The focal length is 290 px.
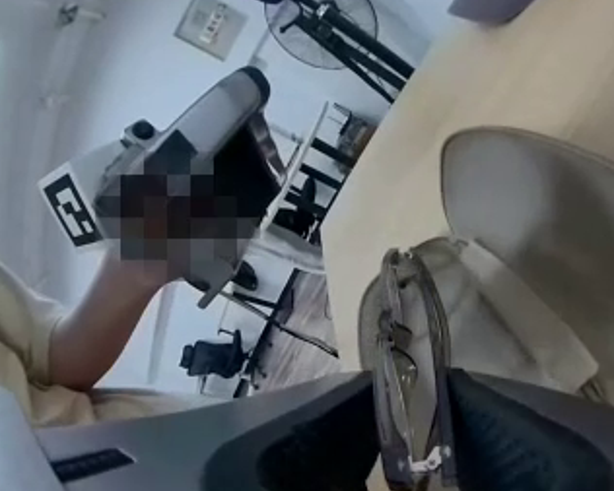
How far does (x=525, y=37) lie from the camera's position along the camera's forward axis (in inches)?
7.41

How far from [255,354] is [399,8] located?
3.88m

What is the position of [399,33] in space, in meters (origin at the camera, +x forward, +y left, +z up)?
(1.980, -0.645, 1.738)

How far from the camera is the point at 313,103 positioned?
9.721 ft

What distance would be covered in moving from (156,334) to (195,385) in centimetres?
95.4

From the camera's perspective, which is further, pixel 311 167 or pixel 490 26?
pixel 311 167

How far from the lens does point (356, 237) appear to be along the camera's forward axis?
0.41 meters

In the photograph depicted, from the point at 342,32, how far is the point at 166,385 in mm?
4895

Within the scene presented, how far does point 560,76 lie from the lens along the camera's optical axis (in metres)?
0.14

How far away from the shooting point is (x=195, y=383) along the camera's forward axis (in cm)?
421.5

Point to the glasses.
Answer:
(407, 350)

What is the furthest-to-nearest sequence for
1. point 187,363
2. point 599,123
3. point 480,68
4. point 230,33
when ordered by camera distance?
point 187,363
point 230,33
point 480,68
point 599,123

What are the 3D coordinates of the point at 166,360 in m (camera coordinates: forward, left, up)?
(4.070, 2.006, -1.560)

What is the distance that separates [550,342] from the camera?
0.10 meters

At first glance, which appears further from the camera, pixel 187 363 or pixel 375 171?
pixel 187 363

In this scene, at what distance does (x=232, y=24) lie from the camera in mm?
2667

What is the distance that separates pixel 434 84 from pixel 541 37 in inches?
7.33

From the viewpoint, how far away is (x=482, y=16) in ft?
0.76
